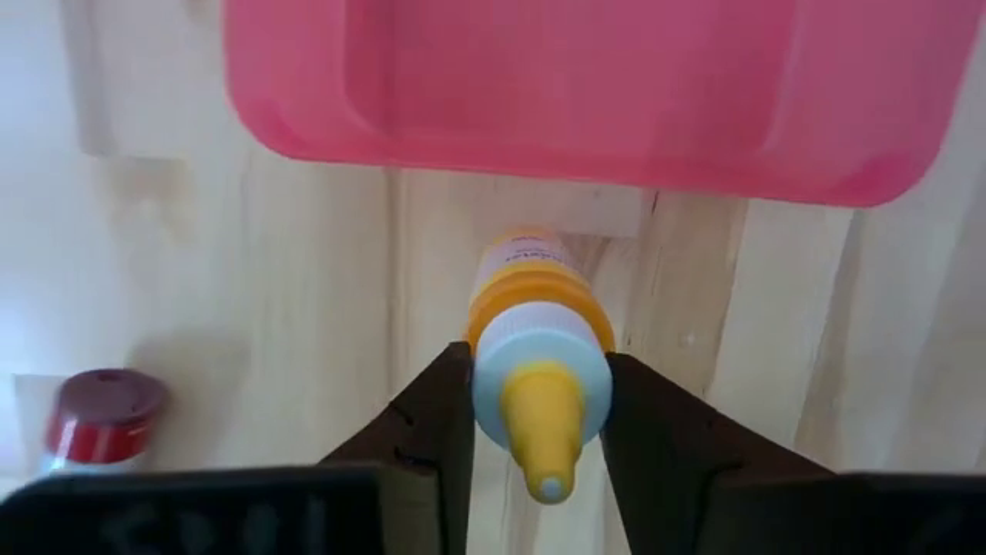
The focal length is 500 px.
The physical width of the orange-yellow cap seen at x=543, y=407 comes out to 0.5 in.
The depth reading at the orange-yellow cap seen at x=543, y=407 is 3.2 in.
